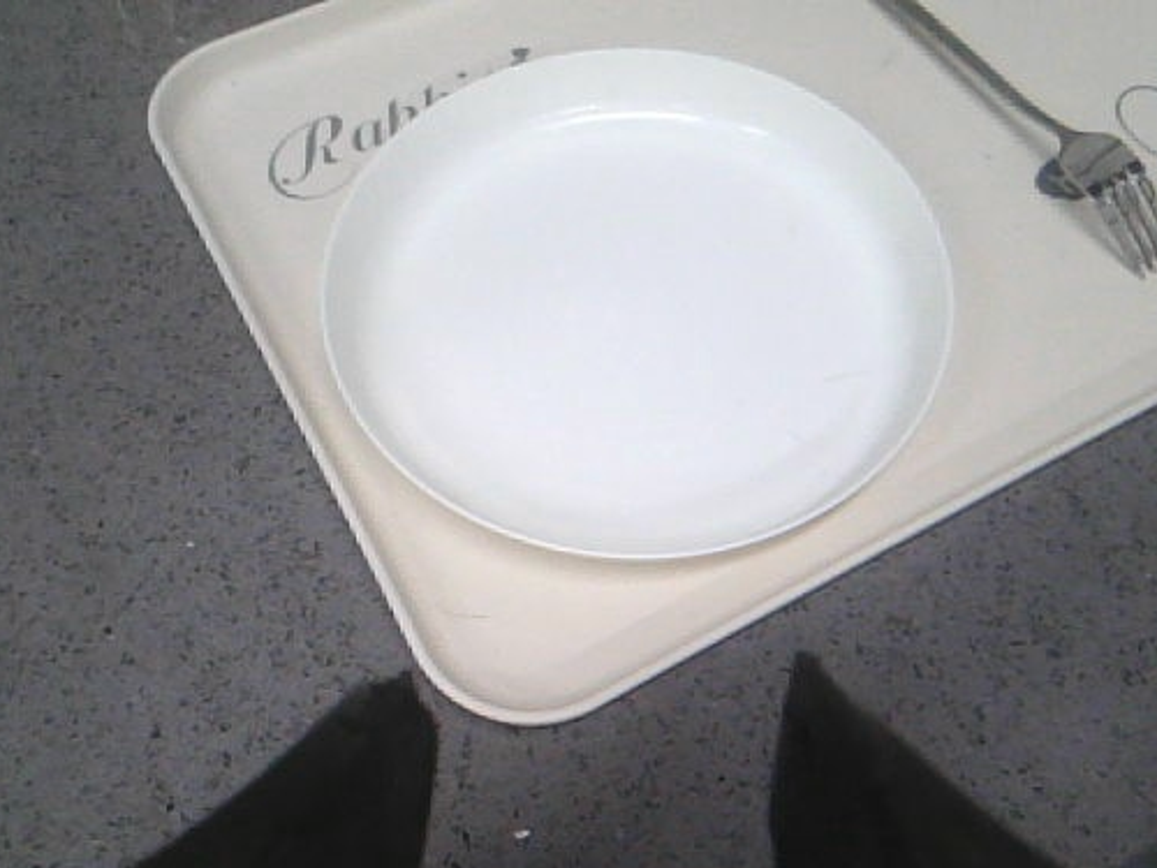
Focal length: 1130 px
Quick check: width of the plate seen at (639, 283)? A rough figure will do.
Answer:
18 centimetres.
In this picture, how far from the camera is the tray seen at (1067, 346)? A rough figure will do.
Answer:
35 centimetres.
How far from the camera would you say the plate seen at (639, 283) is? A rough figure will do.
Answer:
36 centimetres.
